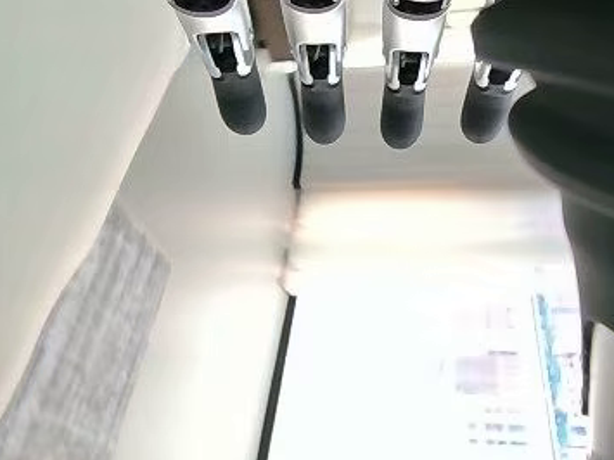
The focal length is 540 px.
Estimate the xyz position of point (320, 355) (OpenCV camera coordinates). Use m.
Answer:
(0.058, 0.510, 2.177)

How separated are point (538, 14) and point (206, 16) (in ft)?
0.30

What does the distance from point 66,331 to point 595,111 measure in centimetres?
118.3

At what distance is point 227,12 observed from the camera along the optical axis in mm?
134

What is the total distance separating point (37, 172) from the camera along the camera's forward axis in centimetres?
48.0

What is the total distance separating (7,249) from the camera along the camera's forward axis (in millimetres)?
463

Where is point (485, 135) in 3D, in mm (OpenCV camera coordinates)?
(62, -32, 184)

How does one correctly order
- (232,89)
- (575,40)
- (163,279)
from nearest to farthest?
(575,40), (232,89), (163,279)

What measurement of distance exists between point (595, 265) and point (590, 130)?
0.02 meters

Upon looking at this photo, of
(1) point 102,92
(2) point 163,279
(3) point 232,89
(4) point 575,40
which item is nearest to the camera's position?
(4) point 575,40

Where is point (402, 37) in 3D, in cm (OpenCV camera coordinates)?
(2.7, -5.5, 15.5)

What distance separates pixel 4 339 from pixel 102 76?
0.26 meters

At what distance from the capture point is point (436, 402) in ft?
6.51

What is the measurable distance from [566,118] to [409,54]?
0.10 m

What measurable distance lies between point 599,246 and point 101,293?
125.9 cm

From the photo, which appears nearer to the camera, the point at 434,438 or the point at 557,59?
the point at 557,59

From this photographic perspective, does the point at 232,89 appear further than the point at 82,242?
No

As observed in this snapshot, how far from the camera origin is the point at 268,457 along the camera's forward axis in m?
2.01

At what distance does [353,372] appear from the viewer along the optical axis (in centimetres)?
211.4

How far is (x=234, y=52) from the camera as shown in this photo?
15.1 cm

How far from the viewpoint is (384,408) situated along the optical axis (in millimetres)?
2014

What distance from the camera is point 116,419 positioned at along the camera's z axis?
124.3 cm

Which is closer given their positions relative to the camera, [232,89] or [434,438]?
[232,89]
